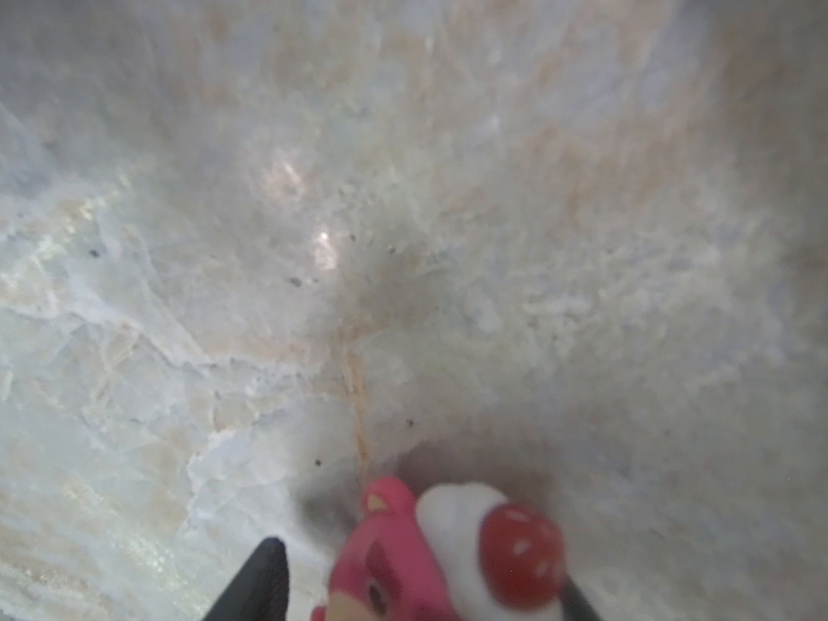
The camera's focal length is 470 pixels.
The distance from the camera to the pink bear at pixel (x=419, y=618) is 7cm.
